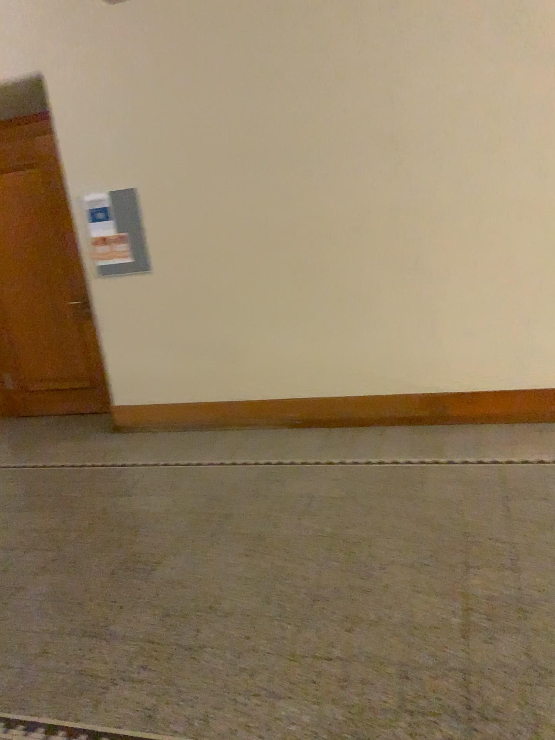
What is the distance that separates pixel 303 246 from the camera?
416cm

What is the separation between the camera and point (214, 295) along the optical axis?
4445mm

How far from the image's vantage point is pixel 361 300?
4145mm

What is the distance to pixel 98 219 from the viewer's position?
4516mm

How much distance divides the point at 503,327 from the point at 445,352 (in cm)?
40

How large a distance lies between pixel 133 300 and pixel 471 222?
8.13 ft

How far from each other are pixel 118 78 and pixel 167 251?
121 centimetres

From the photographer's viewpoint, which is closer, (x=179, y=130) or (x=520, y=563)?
(x=520, y=563)

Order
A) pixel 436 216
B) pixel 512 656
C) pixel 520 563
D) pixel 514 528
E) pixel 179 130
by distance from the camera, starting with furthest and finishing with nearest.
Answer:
pixel 179 130 > pixel 436 216 > pixel 514 528 > pixel 520 563 > pixel 512 656

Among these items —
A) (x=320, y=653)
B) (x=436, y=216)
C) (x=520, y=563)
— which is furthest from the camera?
(x=436, y=216)

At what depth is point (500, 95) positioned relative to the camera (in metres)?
3.56

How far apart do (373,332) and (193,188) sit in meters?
1.60

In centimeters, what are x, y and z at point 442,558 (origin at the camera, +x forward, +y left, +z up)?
(267, -72, -85)

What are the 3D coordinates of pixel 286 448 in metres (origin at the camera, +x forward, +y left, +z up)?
(4.14, -0.07, -0.58)

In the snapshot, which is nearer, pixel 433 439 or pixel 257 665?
pixel 257 665

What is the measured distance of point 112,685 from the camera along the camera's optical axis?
2.18 meters

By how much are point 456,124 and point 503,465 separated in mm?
2027

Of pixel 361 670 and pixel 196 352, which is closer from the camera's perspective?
pixel 361 670

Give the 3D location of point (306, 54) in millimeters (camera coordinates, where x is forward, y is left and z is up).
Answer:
(3824, -188, 1913)

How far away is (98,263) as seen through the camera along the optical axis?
4.62 m

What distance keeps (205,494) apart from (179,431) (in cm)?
118

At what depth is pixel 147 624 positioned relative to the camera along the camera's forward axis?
2.49 metres

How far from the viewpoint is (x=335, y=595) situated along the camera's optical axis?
2516 mm
